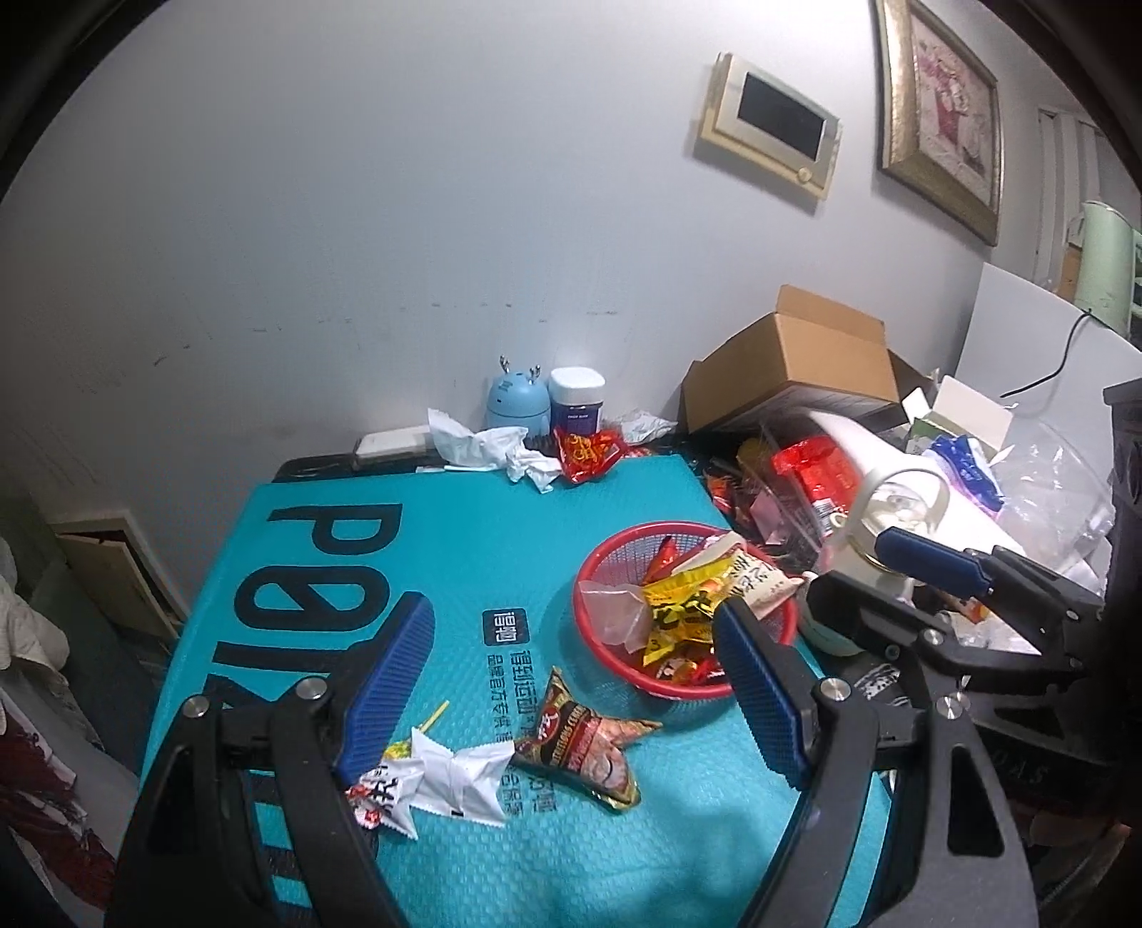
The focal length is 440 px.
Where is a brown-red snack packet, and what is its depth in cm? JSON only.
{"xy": [584, 455], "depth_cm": 53.0}
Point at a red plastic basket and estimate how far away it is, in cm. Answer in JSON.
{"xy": [624, 555], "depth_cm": 38.6}
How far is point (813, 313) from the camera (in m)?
0.443
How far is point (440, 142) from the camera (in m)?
0.386
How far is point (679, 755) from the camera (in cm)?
26.8
